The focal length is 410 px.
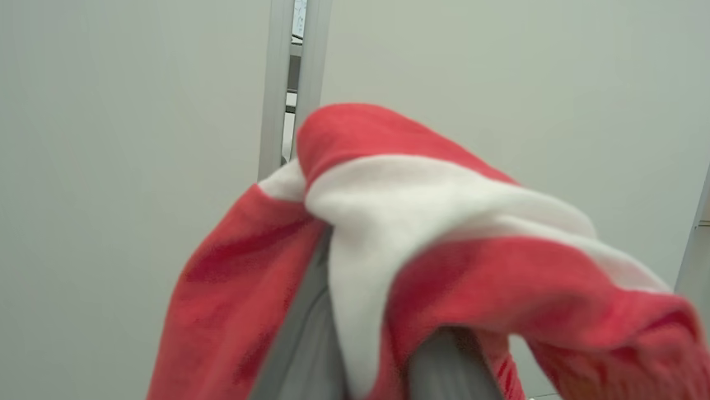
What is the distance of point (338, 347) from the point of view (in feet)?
0.227

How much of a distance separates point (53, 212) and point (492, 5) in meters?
0.747

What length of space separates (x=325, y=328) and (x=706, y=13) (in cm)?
110.8

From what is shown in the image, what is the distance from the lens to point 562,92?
736 mm

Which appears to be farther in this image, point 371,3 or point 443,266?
point 371,3

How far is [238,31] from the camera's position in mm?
569

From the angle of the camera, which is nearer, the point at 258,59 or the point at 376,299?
the point at 376,299

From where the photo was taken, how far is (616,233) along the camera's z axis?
86.6 cm

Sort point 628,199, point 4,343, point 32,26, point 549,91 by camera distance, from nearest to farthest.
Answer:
point 32,26 < point 4,343 < point 549,91 < point 628,199

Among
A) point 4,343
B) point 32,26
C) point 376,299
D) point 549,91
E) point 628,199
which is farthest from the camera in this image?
point 628,199

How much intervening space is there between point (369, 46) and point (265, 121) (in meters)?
0.201

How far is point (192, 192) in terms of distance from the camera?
2.010ft

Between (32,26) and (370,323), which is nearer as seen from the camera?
(370,323)

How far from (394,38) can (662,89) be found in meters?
0.602

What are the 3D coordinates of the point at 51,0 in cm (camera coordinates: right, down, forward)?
(-39.2, -25.6, 49.5)

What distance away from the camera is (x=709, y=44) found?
0.806 m

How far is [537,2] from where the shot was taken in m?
0.675

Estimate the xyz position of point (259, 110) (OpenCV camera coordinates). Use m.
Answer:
(-0.145, -0.136, 0.610)

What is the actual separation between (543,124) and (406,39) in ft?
1.036

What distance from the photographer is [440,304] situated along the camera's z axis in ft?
0.231

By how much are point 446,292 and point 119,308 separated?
68.6 cm

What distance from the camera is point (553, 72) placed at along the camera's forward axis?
2.362 ft

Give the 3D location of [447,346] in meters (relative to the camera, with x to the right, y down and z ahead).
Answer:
(0.015, 0.024, 0.067)
